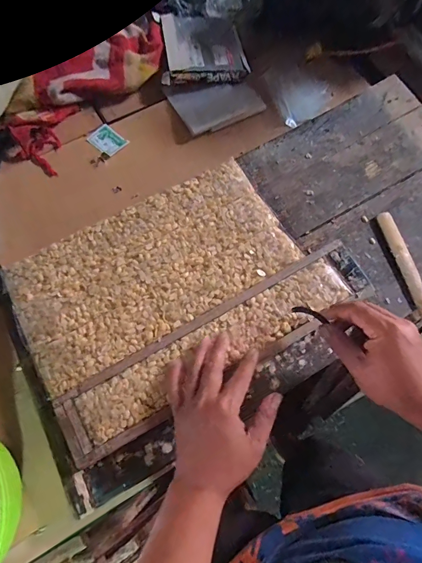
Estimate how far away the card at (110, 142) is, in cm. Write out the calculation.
Edge pixels: (94, 130), (119, 151)
Real size ≈ 5.7 cm
Apparent size = √((119 − 94)² + (151 − 130)²) = 33 px
Focal length ≈ 350 px
Depth = focal length × real size / apparent size = 350 × 5.7 / 33 = 60.5 cm
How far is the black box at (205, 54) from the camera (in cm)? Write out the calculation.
Edge pixels: (165, 52), (244, 52)
Real size ≈ 14.6 cm
Apparent size = 244 − 165 = 79 px
Depth = focal length × real size / apparent size = 350 × 14.6 / 79 = 64.7 cm
